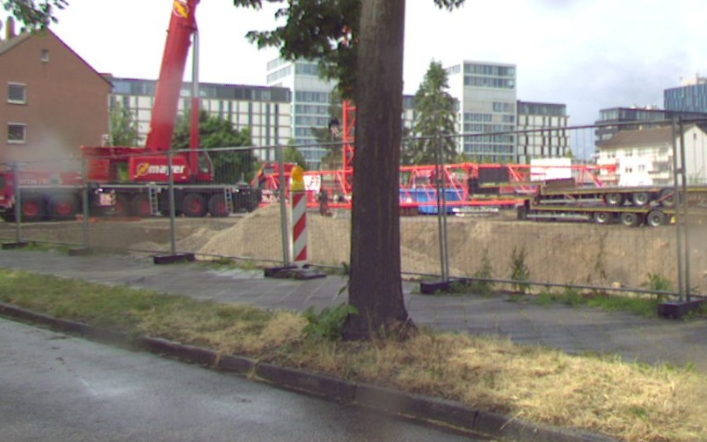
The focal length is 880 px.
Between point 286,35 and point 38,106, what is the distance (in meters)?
60.7

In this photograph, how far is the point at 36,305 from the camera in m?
11.3

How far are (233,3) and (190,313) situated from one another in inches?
131

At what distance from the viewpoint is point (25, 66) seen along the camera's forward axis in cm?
6544

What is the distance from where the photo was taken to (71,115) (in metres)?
67.6

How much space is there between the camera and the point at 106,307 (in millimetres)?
10736

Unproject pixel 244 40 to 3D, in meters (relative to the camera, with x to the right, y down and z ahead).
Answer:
(-1.17, -1.94, 9.84)

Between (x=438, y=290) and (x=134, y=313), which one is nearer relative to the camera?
(x=134, y=313)

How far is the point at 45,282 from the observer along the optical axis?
1357 centimetres

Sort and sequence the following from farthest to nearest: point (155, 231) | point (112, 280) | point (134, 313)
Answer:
point (155, 231) → point (112, 280) → point (134, 313)

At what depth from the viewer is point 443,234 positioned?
11194 mm

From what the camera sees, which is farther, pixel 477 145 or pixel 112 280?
pixel 112 280

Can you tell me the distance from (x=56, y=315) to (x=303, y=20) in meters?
4.28

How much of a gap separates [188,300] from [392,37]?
5.04 metres

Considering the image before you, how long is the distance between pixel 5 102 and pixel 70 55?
19.0ft

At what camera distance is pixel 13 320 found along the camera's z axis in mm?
11271

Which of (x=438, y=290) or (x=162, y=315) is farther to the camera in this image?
(x=438, y=290)

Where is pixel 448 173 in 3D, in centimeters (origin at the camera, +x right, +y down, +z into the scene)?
(121, -58, 1103)

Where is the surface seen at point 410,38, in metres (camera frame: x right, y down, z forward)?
(0.49, -1.51, 7.42)

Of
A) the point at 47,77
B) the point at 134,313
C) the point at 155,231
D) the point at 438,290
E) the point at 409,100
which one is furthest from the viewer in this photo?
the point at 47,77

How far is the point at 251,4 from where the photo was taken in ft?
30.2

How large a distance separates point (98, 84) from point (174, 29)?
60.0 ft

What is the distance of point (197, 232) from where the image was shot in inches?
1782
